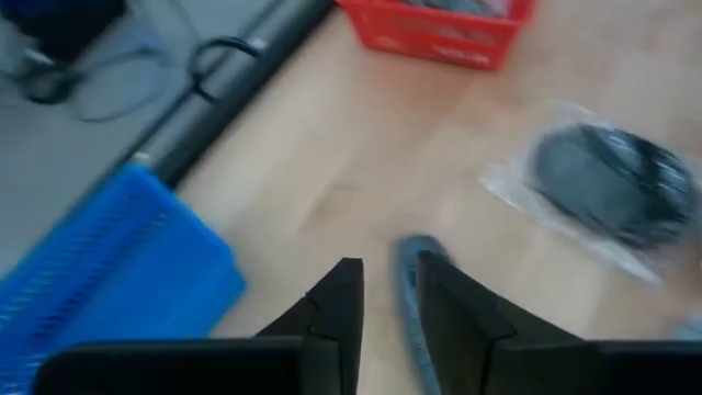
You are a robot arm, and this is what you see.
How far the fingers are from the blue bin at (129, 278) (meters)?

0.234 m

